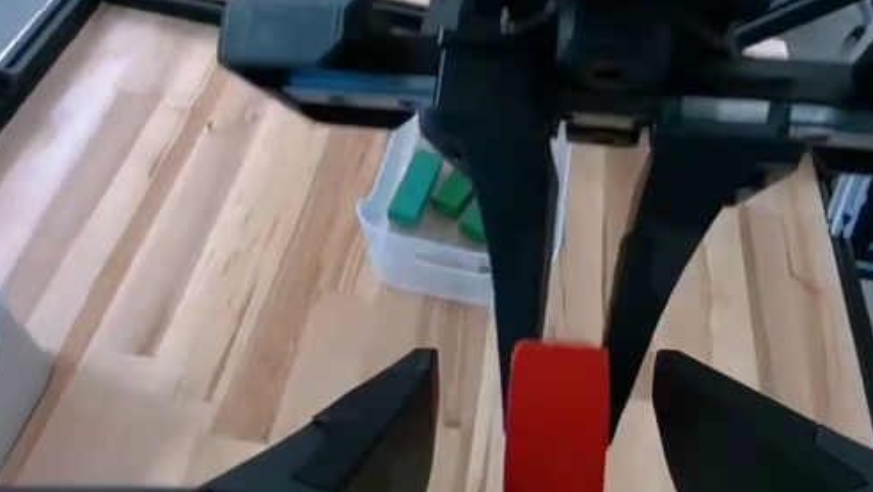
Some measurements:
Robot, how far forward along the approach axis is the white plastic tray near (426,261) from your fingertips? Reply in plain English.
The approach-axis offset between the TCP and the white plastic tray near (426,261) is 28.4 cm.
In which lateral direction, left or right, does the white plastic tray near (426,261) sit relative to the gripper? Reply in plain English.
In this image, the white plastic tray near (426,261) sits on the gripper's left.
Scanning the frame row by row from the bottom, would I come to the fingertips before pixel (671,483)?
No.
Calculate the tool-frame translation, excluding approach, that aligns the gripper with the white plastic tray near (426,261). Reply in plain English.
The sideways and vertical offset from the gripper's axis to the white plastic tray near (426,261) is 6.5 cm left and 7.0 cm down.
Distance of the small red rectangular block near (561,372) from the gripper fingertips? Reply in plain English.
The small red rectangular block near (561,372) sits 1.9 cm from the gripper's fingertips.
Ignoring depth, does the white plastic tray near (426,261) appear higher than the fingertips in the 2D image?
Yes.
